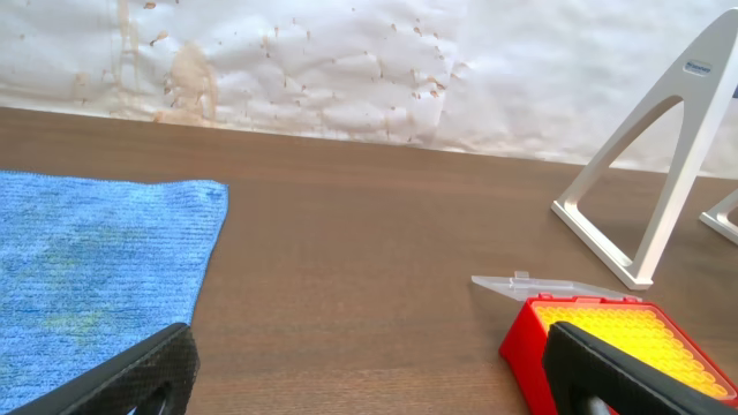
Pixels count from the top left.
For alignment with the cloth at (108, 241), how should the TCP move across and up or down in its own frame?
Left by 24.1 cm / down by 10.1 cm
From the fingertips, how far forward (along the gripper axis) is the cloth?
20.0 cm
